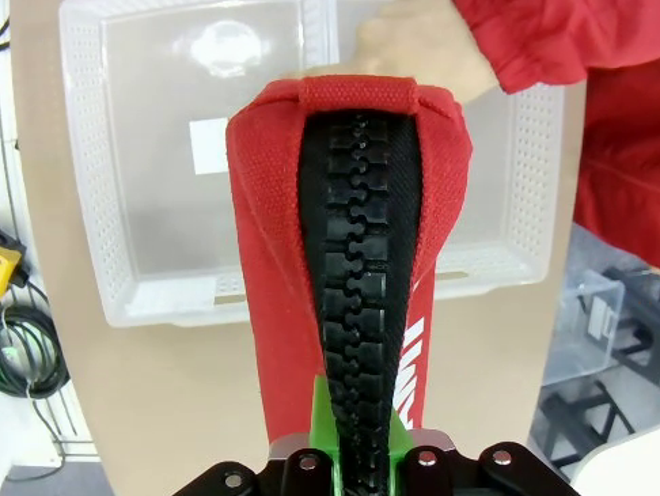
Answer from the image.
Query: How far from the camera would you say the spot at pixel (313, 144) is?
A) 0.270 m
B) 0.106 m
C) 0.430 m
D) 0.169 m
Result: B
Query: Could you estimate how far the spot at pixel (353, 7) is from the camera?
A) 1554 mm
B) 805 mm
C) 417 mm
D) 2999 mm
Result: C
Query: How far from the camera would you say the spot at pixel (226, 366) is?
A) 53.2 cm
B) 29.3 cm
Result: A
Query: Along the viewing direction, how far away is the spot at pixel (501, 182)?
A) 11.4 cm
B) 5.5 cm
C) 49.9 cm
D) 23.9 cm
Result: C
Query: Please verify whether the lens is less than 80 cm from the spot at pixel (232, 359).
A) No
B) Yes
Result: B
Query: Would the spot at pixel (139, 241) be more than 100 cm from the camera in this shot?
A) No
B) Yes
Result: A
